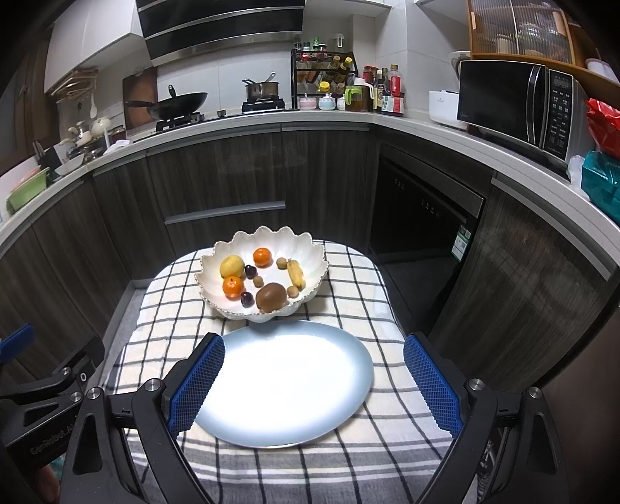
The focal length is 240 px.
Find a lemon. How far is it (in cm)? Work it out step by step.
Location: (231, 266)
Endpoints: (219, 266), (244, 266)
Size in pixels = 244 − 219 = 25 px
Physical size ≈ 5.6 cm
Distance = focal length × physical size ÷ size in pixels = 240 × 5.6 ÷ 25 = 53.8 cm
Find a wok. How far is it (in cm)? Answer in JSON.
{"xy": [179, 106], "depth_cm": 80.8}
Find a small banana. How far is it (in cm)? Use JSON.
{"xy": [293, 268], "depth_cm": 53.2}
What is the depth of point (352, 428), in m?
0.29
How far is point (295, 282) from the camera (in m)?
0.50
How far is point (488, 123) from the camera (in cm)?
46.8
